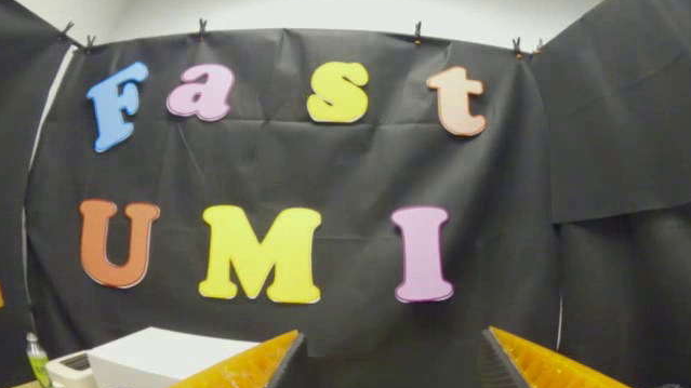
- Tell me the distance from the viewpoint to the point at (459, 168). Roughly is fine.
- 99 cm
- Length of the straight line joining the point at (118, 332) and the point at (424, 156)? Roughly is fine.
- 114 cm
- The point at (424, 156) — depth? Roughly is fine.
- 101 cm
- Estimate how far from the lens the point at (123, 203) is. Roughly is fine.
- 93 cm
- I want to know how far the point at (118, 332) is from the camera. Roughly is fine.
- 82 cm
- I need the actual distance from the point at (562, 37) to the point at (356, 189), not the on-screen one. Roughly is fine.
- 93 cm
- Say the depth of the point at (562, 37). Roughly is fine.
- 90 cm
- How far is the point at (202, 124) from where the picture was taken? Roughly is fine.
- 103 cm
